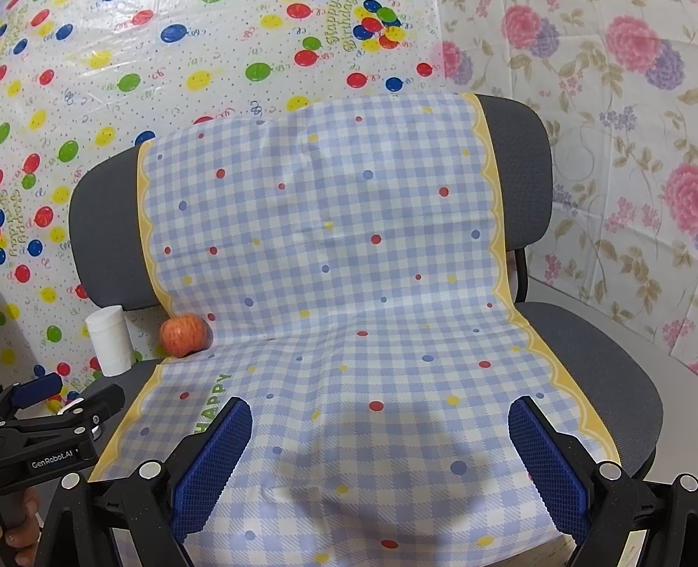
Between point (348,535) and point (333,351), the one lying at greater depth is point (333,351).
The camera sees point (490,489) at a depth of 219 millimeters.
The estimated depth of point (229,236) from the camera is 466 millimeters.
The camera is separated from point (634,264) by 418 millimeters.
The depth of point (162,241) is 464 millimeters.
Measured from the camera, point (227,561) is 187 millimeters away.
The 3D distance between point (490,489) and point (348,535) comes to 130 millimeters.
